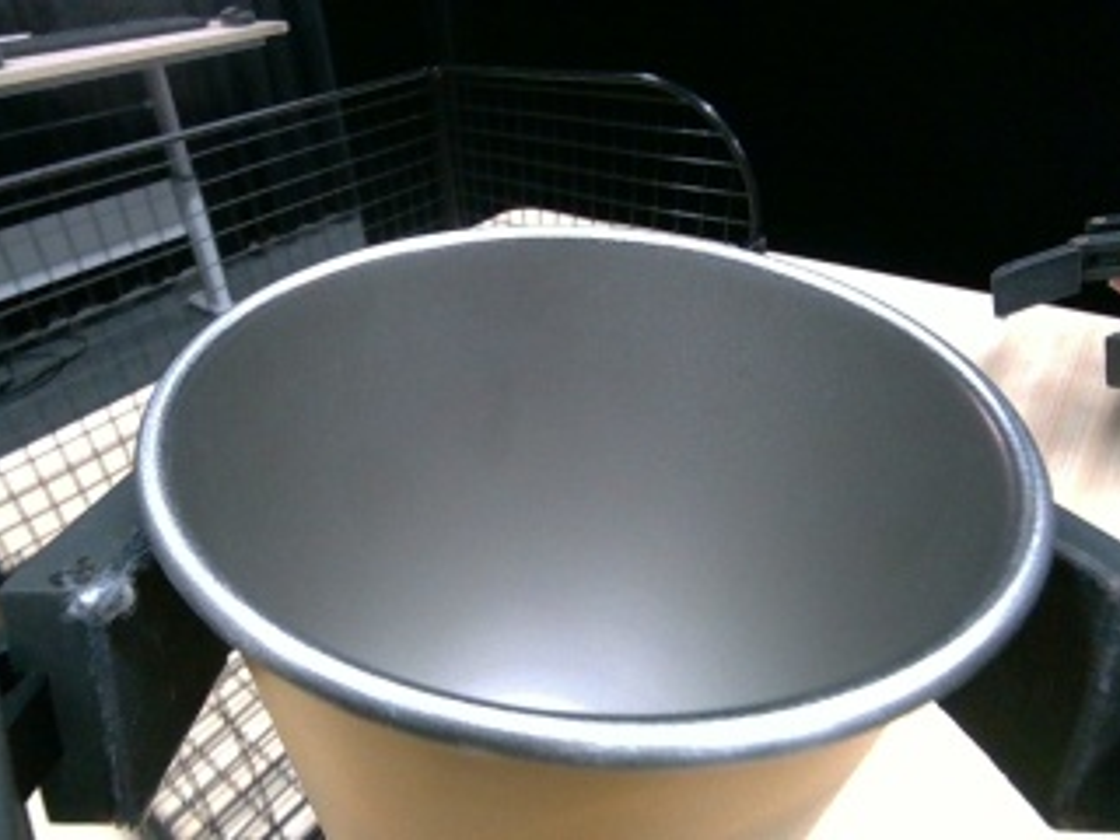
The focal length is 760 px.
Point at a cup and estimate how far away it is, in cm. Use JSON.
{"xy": [586, 526], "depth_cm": 12.1}
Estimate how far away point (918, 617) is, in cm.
6.8
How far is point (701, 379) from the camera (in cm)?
10.0
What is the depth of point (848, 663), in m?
0.080
